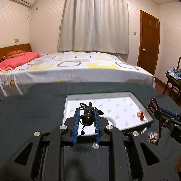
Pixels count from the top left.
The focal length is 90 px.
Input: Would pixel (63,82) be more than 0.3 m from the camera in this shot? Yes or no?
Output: Yes.
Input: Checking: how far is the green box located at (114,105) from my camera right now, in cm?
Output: 36.6
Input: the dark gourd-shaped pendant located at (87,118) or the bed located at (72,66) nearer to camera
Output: dark gourd-shaped pendant
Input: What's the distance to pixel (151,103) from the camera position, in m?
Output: 0.159
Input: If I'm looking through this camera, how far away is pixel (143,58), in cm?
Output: 194.6
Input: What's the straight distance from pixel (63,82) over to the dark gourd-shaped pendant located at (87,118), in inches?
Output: 20.9
